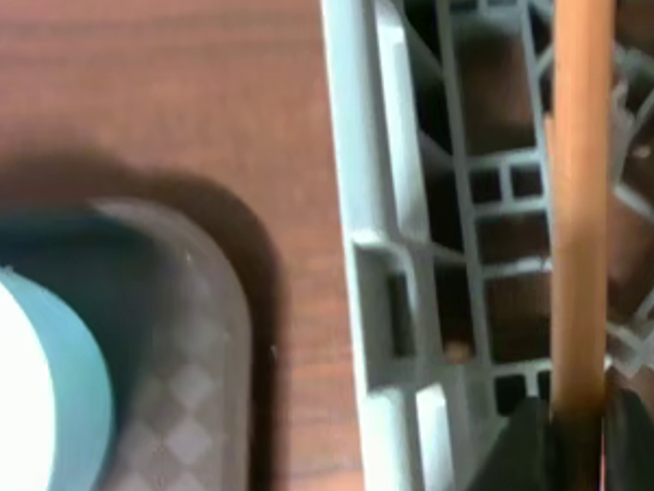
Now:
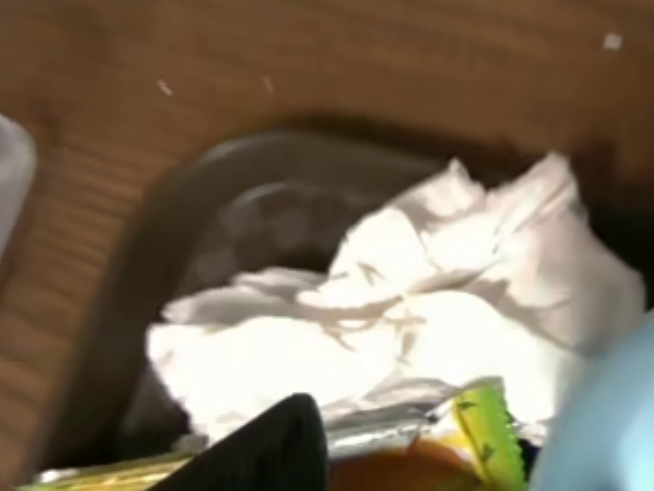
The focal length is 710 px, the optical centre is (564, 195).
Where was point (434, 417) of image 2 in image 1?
out of view
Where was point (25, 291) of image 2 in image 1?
out of view
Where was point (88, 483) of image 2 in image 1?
out of view
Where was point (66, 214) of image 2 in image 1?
out of view
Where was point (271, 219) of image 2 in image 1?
out of view
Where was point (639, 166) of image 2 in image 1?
out of view
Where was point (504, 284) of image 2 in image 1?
out of view
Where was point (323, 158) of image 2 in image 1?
out of view
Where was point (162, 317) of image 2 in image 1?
out of view
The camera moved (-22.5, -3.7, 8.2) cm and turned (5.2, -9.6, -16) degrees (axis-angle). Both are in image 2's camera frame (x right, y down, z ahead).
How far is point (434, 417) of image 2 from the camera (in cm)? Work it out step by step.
In image 1: out of view, so can't triangulate
Estimated depth ~ 17.1 cm
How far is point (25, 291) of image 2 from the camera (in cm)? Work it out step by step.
In image 1: out of view, so can't triangulate
Estimated depth ~ 22.5 cm
